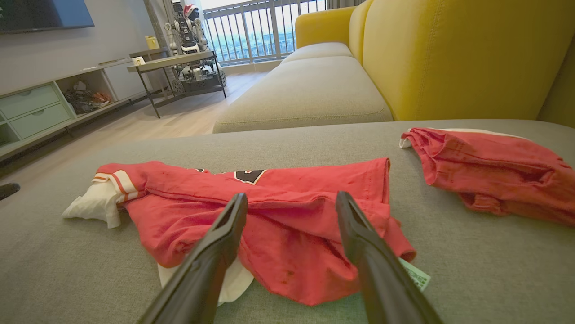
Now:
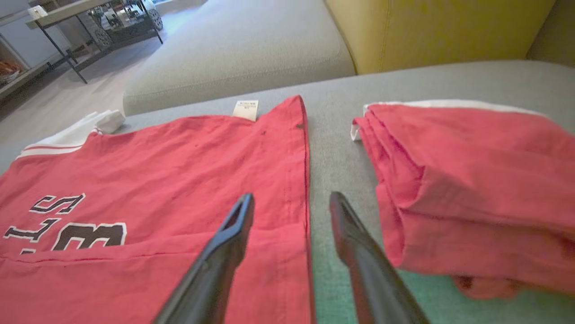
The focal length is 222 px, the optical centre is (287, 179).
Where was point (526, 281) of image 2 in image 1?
[505, 199]
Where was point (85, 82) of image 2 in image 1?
[158, 117]
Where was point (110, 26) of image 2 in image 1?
[185, 79]
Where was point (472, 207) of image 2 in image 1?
[470, 154]
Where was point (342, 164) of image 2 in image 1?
[395, 157]
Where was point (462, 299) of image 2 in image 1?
[471, 215]
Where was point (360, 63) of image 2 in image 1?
[399, 117]
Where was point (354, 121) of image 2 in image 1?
[402, 136]
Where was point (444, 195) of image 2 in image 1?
[455, 148]
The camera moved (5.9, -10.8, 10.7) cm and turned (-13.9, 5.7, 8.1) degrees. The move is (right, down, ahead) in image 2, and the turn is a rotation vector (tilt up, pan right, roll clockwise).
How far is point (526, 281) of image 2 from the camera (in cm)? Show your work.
Match in image 1: (505, 199)
Lens distortion: too large to triangulate
Depth ≈ 10.2 cm
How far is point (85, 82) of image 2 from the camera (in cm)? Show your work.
Match in image 1: (158, 117)
Lens distortion: too large to triangulate
Depth ≈ 165.8 cm
